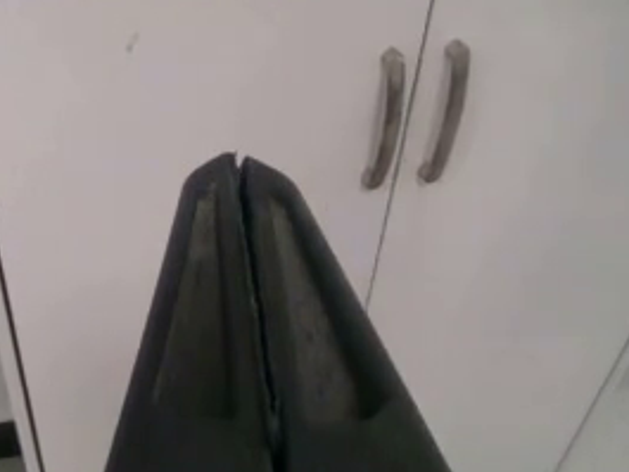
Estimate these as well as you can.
Tell me: the spot at pixel [558, 124] or the spot at pixel [516, 423], which is nearer the camera?
1: the spot at pixel [558, 124]
2: the spot at pixel [516, 423]
1

How far back from the lens is the spot at pixel [93, 330]?
1: 61cm
2: 40cm
3: 16cm
4: 25cm
1

Identify whichever of the spot at pixel [608, 366] and the spot at pixel [414, 169] lies farther from the camera.
1: the spot at pixel [608, 366]
2: the spot at pixel [414, 169]
1

What's the distance to the spot at pixel [627, 164] from the camera position?
1: 67cm
2: 37cm
1

Determine the distance from the spot at pixel [627, 164] to the spot at pixel [558, 124].
1: 17cm
2: 9cm
2

